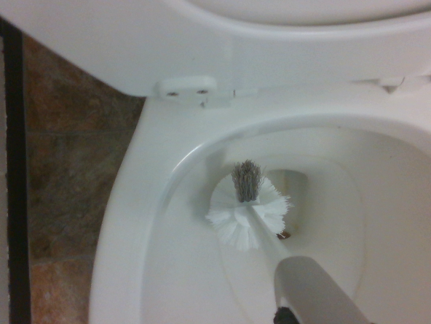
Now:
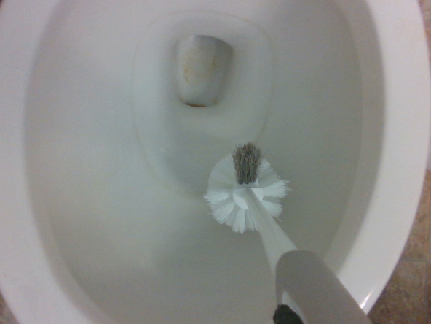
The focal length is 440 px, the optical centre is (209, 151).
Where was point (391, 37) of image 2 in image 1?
out of view
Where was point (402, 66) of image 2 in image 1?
out of view
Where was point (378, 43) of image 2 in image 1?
out of view
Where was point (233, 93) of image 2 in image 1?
[311, 214]
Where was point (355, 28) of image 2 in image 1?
out of view
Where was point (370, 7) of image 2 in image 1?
out of view
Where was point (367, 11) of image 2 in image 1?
out of view
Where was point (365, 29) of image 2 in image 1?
out of view
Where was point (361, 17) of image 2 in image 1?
out of view
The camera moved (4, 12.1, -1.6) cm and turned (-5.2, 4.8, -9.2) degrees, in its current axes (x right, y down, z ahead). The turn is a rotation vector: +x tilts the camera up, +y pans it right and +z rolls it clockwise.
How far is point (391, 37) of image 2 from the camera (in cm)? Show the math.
In image 1: out of view, so can't triangulate
Estimated depth ~ 37.6 cm
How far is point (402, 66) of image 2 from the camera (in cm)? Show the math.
In image 1: out of view, so can't triangulate
Estimated depth ~ 37.5 cm
